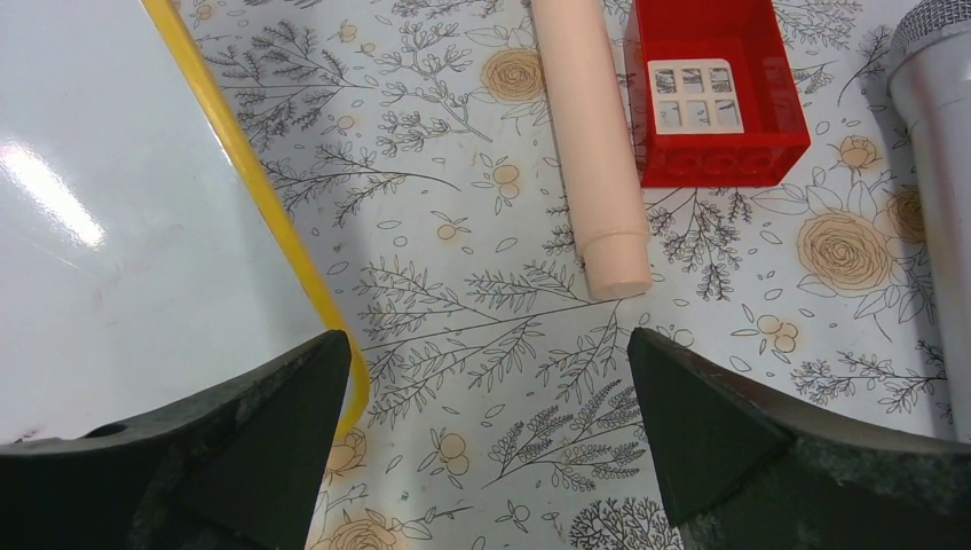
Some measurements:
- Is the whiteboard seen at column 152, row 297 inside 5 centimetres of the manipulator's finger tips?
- no
